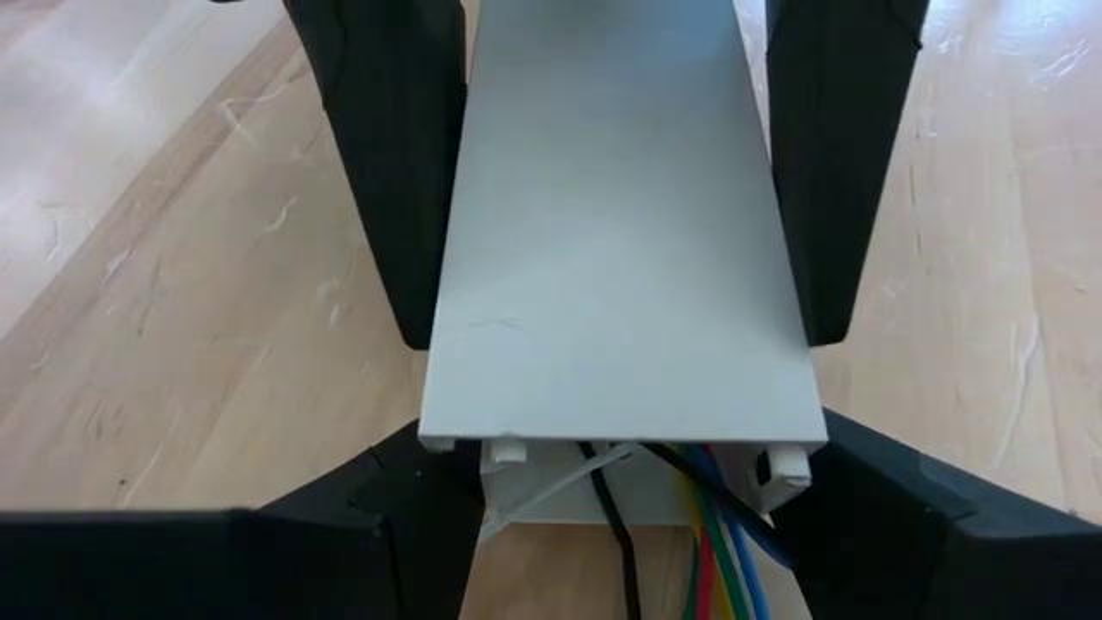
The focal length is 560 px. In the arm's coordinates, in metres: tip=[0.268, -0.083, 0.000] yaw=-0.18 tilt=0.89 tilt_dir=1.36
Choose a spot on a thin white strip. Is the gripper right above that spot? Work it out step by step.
Thin white strip: pixel (548, 491)
Spot straight below the gripper: (607, 413)
Error right in the image ≈ -0.011 m
Error up in the image ≈ -0.015 m
Image right, in the arm's axes = (cos(yaw), sin(yaw)) = (cos(-0.18), sin(-0.18)) = (0.984, -0.179)
Image up, in the arm's axes = (-sin(yaw), cos(yaw)) = (0.179, 0.984)
Move = error right × image right + error up × image up = -0.011 × (0.984, -0.179) + (-0.015) × (0.179, 0.984) = (-0.014, -0.013) m
Goal = tip + move = (0.268, -0.083) + (-0.014, -0.013) = (0.254, -0.096) m
Distance to move = √((-0.014)² + (-0.013)²) = 0.019 m
Lined up (within 0.02 m)? 0.019 < 0.02, so yes
